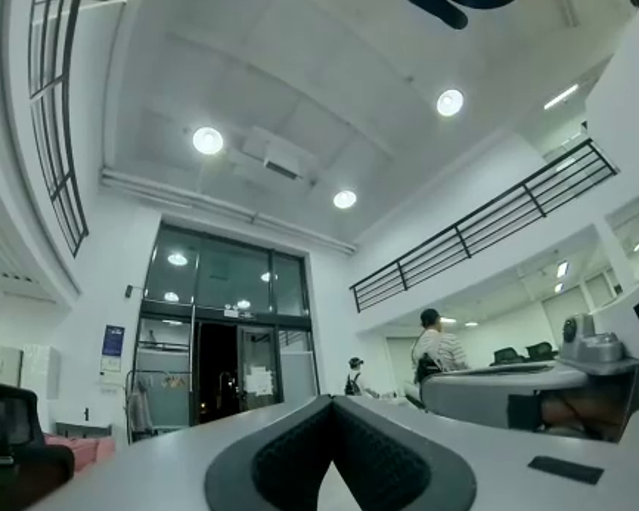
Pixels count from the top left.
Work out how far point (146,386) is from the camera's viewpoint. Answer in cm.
260.3cm.
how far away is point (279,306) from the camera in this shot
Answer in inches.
208.1in.
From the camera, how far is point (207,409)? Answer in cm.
317.6cm.
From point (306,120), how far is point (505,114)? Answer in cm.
469.3cm.
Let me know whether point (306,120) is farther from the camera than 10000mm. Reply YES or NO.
NO.
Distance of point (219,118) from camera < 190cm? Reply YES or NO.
NO.
